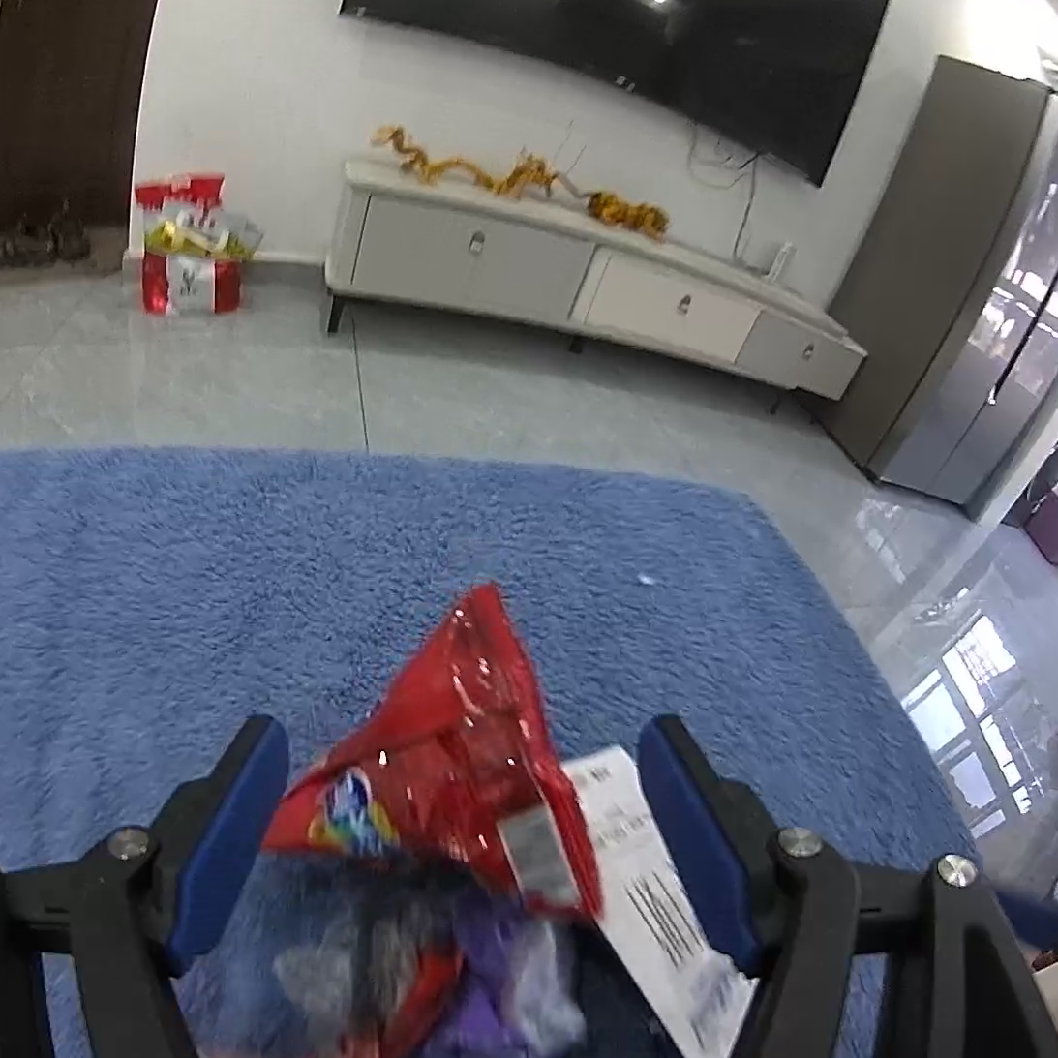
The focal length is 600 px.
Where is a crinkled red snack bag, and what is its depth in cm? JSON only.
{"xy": [464, 766], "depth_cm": 13.1}
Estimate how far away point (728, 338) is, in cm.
160.9
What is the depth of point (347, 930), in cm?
13.7
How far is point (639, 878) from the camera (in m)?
0.14
